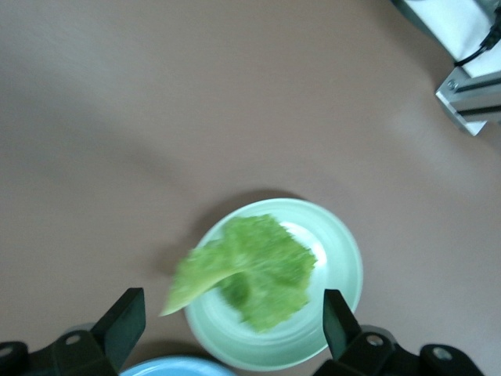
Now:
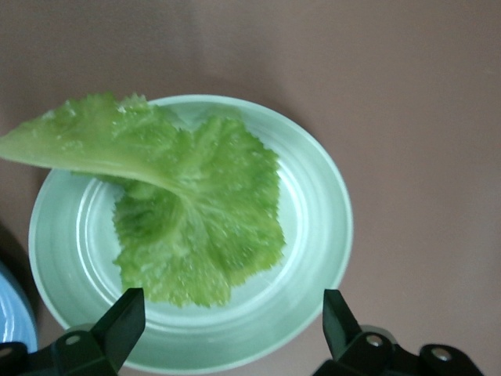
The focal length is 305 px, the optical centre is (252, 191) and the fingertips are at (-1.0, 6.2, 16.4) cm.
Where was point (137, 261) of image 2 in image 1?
[247, 313]
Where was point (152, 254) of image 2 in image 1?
[251, 305]
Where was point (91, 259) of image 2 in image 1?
[229, 329]
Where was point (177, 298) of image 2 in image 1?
[283, 316]
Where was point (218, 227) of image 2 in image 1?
[270, 269]
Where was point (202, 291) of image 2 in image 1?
[290, 303]
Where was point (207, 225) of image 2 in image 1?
[265, 273]
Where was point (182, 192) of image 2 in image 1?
[241, 269]
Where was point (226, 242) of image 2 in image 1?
[281, 271]
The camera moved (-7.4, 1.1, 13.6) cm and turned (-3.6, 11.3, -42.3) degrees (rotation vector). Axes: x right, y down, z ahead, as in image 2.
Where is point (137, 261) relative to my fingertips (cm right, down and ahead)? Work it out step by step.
Same point in image 1: (247, 313)
Lens distortion: small
Corrected for the turn = (247, 313) rotated by (3.6, -11.3, 42.3) degrees = (115, 241)
Parallax in x = 115 - 137 = -22 px
Pixels from centre = 115 - 252 = -137 px
Depth = (focal length × move right - pixels from centre × move ahead) / parallax = (305 × (-7.4) - (-137) × 13.6) / (-22) = (-2257 - (-1863.2)) / (-22) = -393.8 / (-22) = 17.9 cm
Right of the camera = (x - centre x) × depth / focal length = (137 - 252) × 17.9 / 305 = -6.7 cm
Down from the camera = (y - centre y) × depth / focal length = (261 - 191) × 17.9 / 305 = 4.1 cm
From the fingertips = (right, down, depth) - fingertips = (-6.7, 4.1, 17.9) - (-1.0, 6.2, 16.4) = (-5.7, -2.1, 1.5) cm
Between the fingers? no
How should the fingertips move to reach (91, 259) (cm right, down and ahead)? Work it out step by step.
Same point in image 1: (229, 329)
Lens distortion: small, but the shift is too small to rely on once the turn is undone
Estimated depth ≈ 19.4 cm
Right of the camera ≈ -10.4 cm
Down from the camera ≈ 4.4 cm
From the fingertips = (right, down, depth) - fingertips = (-10.4, 4.4, 19.4) - (-1.0, 6.2, 16.4) = (-9.4, -1.8, 3.0) cm
Between the fingers? no
